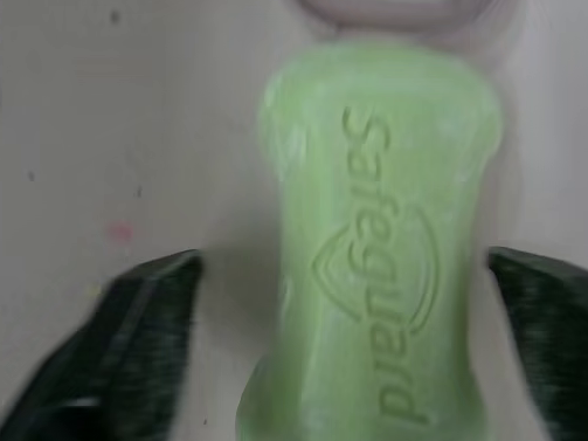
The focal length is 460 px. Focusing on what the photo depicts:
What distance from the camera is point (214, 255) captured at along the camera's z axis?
0.104m

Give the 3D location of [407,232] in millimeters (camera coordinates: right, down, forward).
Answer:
(20, 2, 80)

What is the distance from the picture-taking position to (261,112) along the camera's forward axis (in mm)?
94

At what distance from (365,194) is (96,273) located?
0.064m

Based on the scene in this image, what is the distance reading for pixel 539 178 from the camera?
10.9 cm

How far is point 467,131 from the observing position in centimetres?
8.5

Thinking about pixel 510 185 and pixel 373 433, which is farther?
pixel 510 185

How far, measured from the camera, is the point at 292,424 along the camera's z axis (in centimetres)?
7.8

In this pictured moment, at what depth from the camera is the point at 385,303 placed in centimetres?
7.8

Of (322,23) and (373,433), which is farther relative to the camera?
(322,23)

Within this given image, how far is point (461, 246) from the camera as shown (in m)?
0.084

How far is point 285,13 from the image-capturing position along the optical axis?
0.112m

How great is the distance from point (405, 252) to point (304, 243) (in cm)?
1.8

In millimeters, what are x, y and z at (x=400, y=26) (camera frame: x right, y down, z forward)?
(26, -47, 111)

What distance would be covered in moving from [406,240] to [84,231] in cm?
7.2

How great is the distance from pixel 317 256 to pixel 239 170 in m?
0.037

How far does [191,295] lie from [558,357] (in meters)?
0.069

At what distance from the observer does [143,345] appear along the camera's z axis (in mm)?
68

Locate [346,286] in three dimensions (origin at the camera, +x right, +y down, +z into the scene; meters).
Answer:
(0.009, 0.011, 0.078)

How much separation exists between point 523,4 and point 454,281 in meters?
0.079

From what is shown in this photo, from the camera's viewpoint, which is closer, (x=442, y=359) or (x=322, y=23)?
(x=442, y=359)
